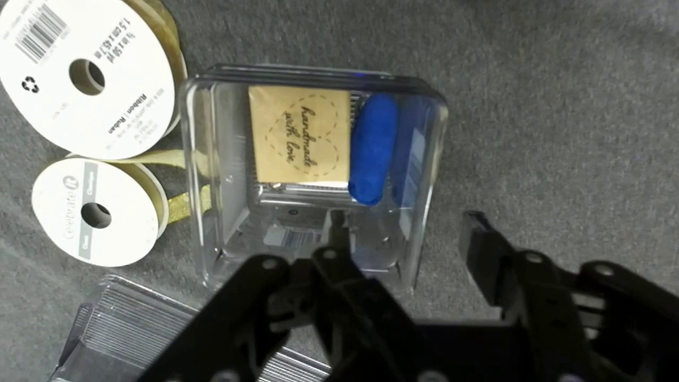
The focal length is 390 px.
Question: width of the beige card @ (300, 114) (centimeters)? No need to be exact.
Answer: About 5 centimeters

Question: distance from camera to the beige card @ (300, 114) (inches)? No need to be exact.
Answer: About 8 inches

